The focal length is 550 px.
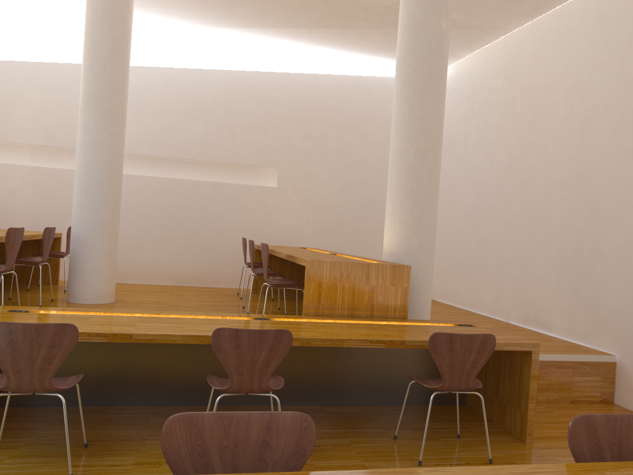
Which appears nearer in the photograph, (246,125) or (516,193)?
(516,193)

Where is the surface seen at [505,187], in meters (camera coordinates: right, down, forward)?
(2.07, -0.55, 6.00)

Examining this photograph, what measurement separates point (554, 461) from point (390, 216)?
2140mm

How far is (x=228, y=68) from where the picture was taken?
731 centimetres

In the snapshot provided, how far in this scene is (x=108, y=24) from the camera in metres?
5.07

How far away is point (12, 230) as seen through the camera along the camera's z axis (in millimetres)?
3797

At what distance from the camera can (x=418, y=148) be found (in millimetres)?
4372

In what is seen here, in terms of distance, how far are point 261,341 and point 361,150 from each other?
537 cm

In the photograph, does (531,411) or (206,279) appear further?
(206,279)

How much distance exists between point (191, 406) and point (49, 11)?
5.46m

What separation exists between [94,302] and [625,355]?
179 inches

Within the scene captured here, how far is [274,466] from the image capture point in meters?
1.40

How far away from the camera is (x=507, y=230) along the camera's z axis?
591 cm

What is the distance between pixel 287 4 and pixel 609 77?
3.25 m

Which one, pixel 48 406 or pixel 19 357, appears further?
pixel 48 406

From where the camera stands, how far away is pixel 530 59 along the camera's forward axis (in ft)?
18.7

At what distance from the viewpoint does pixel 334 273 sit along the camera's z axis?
3.79 metres

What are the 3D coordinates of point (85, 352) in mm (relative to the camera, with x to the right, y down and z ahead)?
(-1427, 712, 3387)

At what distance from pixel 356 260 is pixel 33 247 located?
4094mm

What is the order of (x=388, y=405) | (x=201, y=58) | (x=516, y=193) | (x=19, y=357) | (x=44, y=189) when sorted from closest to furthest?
(x=19, y=357) < (x=388, y=405) < (x=516, y=193) < (x=44, y=189) < (x=201, y=58)

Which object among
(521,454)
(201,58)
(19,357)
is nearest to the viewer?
(19,357)

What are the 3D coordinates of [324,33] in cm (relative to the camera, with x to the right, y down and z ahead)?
(9, -246, 661)

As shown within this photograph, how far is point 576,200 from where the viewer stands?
488 centimetres
